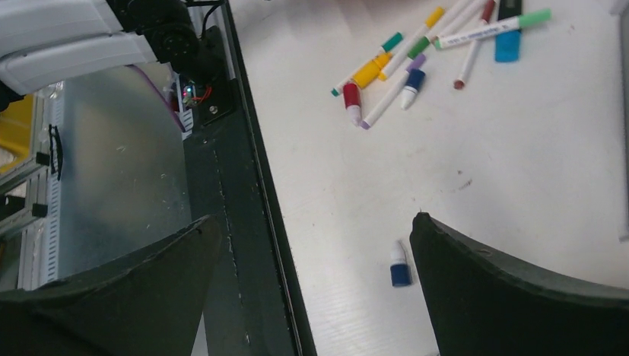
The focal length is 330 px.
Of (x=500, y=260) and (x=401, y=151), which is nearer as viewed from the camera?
(x=500, y=260)

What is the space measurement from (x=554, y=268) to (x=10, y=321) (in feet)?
1.295

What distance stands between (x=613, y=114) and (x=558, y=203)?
107 millimetres

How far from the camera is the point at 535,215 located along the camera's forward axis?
33.5cm

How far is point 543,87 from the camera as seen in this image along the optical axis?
0.364 m

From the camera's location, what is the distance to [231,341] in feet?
1.429

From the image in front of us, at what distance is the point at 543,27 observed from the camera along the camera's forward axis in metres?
0.381

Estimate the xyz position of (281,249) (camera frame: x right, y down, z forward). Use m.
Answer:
(-0.044, 0.096, 0.443)

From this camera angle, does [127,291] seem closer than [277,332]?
Yes

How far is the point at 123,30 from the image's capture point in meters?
0.442

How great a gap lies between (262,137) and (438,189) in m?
0.272

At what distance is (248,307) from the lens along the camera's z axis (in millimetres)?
439

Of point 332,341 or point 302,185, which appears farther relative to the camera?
point 302,185

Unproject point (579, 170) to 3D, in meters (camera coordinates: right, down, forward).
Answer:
(0.271, -0.008, 0.330)

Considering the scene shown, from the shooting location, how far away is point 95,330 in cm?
6.6

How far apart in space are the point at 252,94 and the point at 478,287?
0.503 metres

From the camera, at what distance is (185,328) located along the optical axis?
0.363 ft

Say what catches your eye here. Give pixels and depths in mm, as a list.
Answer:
- small blue cap (400, 265): 359 mm
